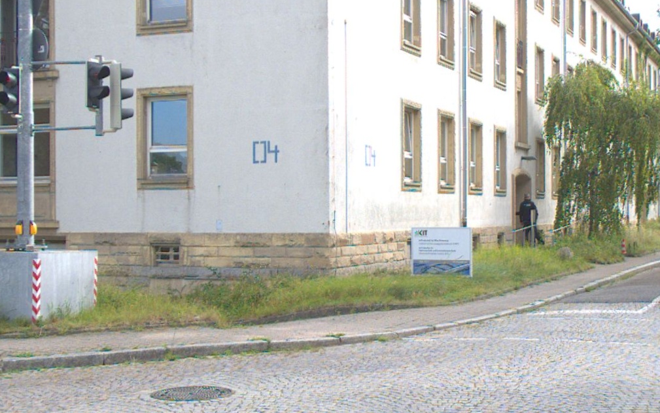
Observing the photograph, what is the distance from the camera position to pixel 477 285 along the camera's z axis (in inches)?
829

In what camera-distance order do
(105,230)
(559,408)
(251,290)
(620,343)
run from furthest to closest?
(105,230)
(251,290)
(620,343)
(559,408)

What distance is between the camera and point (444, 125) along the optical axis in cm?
3110

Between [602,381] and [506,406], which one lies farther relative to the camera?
[602,381]

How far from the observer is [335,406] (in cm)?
878

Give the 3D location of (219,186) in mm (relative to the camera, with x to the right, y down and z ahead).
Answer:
(-2520, -435, 24156)

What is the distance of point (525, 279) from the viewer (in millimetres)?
23313

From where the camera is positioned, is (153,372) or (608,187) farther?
(608,187)

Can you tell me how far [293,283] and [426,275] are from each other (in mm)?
2801

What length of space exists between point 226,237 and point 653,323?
37.3ft

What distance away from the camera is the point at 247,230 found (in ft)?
78.2

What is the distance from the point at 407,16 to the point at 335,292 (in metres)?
10.8

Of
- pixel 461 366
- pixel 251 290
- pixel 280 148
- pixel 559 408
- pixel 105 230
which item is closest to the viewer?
pixel 559 408

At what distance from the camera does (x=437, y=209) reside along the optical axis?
29.6 m

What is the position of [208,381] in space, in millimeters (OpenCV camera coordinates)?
(-1189, 1639, 10452)

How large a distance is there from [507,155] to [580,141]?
14.5 ft

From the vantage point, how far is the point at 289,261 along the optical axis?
2341cm

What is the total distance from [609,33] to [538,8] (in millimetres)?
16551

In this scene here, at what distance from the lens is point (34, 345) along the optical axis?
1324cm

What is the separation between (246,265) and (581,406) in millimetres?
15688

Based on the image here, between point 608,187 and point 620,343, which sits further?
point 608,187

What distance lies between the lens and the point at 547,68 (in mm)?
42562

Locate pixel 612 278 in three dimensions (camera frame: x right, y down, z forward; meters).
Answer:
(7.17, 1.74, 26.58)
